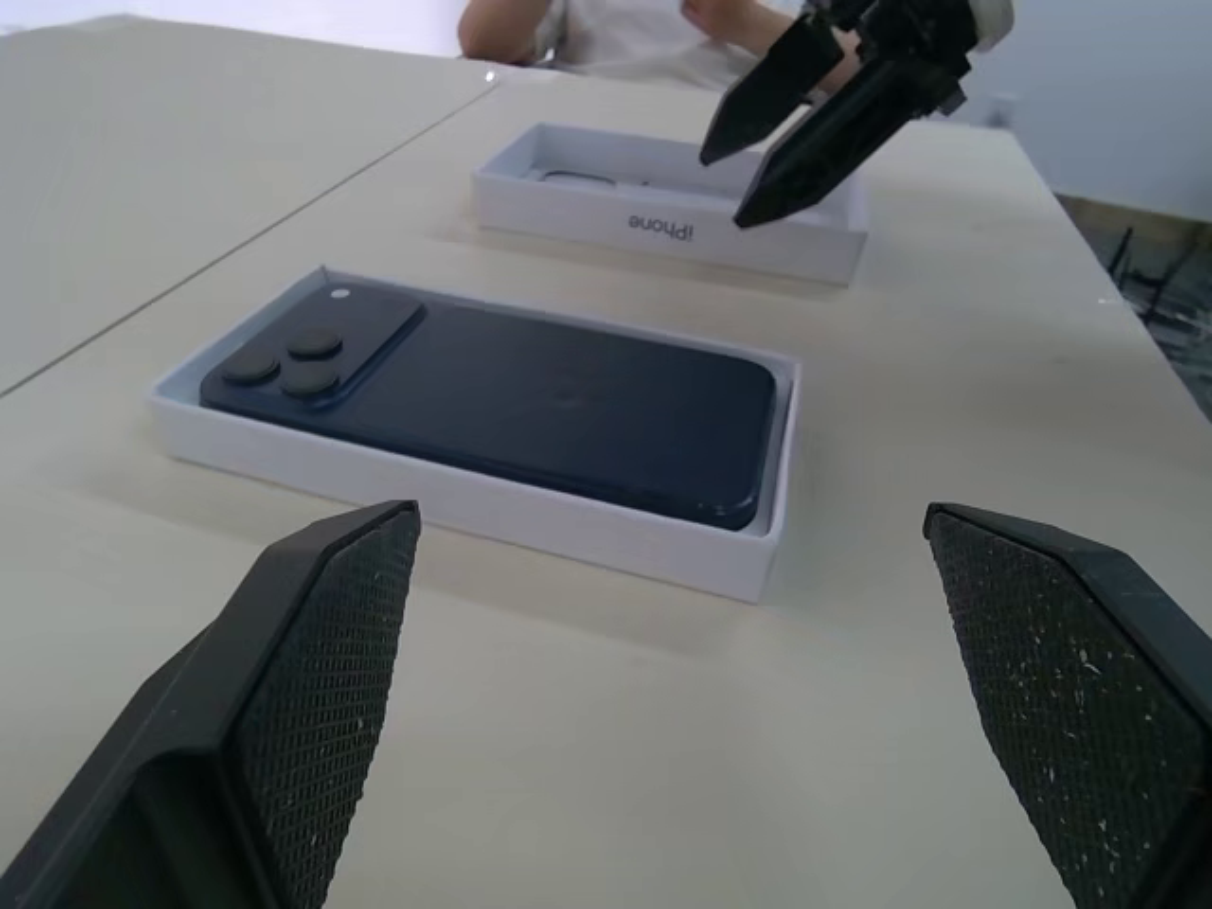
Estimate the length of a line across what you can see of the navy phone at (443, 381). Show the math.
Real size ≈ 15.5 cm
Edge pixels: (251, 340), (766, 450)
Size in the image = √((766 − 251)² + (450 − 340)²) = 527 px
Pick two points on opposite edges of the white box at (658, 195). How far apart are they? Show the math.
Real size ≈ 18.2 cm
Edge pixels: (481, 167), (866, 229)
Size in the image = √((866 − 481)² + (229 − 167)²) = 390 px
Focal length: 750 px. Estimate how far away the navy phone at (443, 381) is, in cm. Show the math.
Depth = focal length × real size / size in the image = 750 × 15.5 / 527 = 22.1 cm
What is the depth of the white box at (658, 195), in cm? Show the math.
Depth = focal length × real size / size in the image = 750 × 18.2 / 390 = 35.0 cm
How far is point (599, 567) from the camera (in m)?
0.198
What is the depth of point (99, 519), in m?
0.208
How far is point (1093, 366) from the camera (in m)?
0.298
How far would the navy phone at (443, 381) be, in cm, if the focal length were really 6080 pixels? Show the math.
Depth = focal length × real size / size in the image = 6080 × 15.5 / 527 = 178.8 cm
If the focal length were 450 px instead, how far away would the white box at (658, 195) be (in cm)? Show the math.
Depth = focal length × real size / size in the image = 450 × 18.2 / 390 = 21.0 cm
